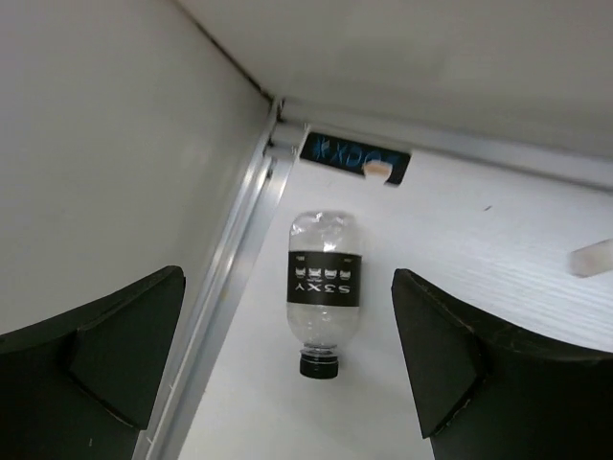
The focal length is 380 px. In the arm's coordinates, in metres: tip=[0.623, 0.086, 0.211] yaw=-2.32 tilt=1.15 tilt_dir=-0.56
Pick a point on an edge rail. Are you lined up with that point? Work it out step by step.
Edge rail: pixel (239, 287)
Where the gripper would land, going straight down: (382, 301)
Gap right in the picture: about -0.157 m
Gap up in the picture: about 0.018 m
Picture right, in the arm's axes = (cos(yaw), sin(yaw)) = (cos(-2.32), sin(-2.32)) = (-0.681, -0.732)
Picture up, in the arm's axes = (-sin(yaw), cos(yaw)) = (0.732, -0.681)
Move = gap right * picture right + gap up * picture up = -0.157 * (-0.681, -0.732) + 0.018 * (0.732, -0.681) = (0.120, 0.103) m
Goal = tip + move = (0.623, 0.086) + (0.120, 0.103) = (0.743, 0.189) m
Distance to move = sqrt(0.120^2 + 0.103^2) = 0.158 m
Lined up (within 0.02 m)? 0.158 >= 0.02, so no
